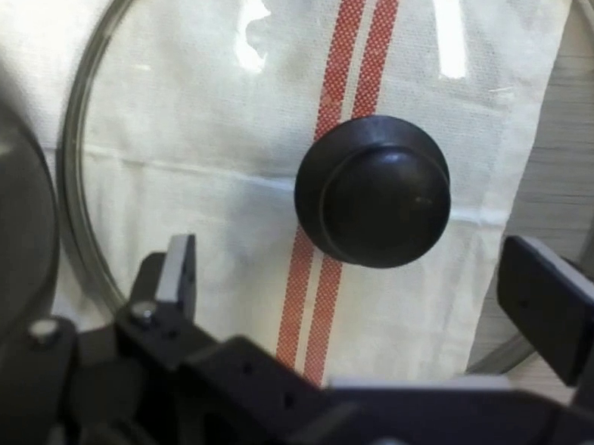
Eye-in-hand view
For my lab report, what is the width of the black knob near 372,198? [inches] 2.1 in
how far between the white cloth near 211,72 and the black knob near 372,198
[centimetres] 8.9 cm
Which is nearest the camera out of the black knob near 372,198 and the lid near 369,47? The black knob
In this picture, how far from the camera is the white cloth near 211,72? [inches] 9.1 in
